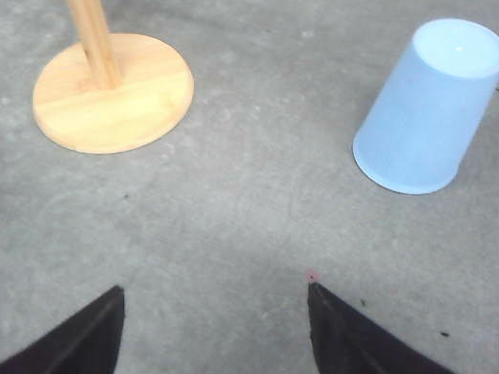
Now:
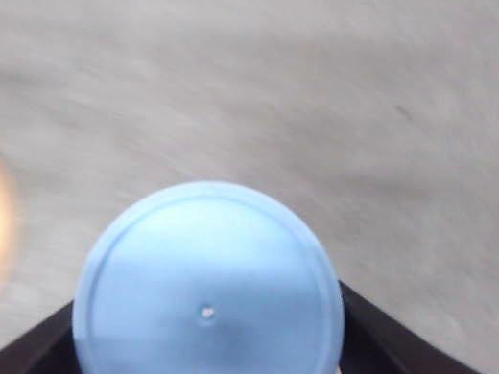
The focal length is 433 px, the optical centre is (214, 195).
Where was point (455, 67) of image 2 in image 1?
out of view
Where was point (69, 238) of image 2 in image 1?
[238, 115]
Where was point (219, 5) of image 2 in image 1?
[368, 12]
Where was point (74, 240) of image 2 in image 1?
[242, 117]
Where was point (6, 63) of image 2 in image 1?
[210, 15]
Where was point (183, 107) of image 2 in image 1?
[336, 59]
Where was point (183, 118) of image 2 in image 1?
[335, 65]
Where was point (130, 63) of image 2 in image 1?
[300, 30]
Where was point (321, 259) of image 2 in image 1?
moved
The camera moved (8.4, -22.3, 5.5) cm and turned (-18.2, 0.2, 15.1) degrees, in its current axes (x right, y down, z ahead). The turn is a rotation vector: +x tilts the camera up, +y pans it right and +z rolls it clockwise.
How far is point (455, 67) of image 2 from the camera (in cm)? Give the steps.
Match in image 1: out of view, so can't triangulate
Depth by eye ≈ 28.5 cm
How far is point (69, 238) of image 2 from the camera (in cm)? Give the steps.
Match in image 1: (238, 115)
Lens distortion: small
With the camera's turn undone = (238, 115) rotated by (18.2, -0.2, -15.1) degrees = (195, -44)
Shift in y = -44 - 238 = -282 px
Pixels from centre = -44 - 195 = -239 px
Depth = (focal length × move down - pixels from centre × move ahead) / shift = (433 × (-22.3) - (-239) × 5.5) / (-282) = (-9655.9 - (-1314.5)) / (-282) = -8341.4 / (-282) = 29.6 cm
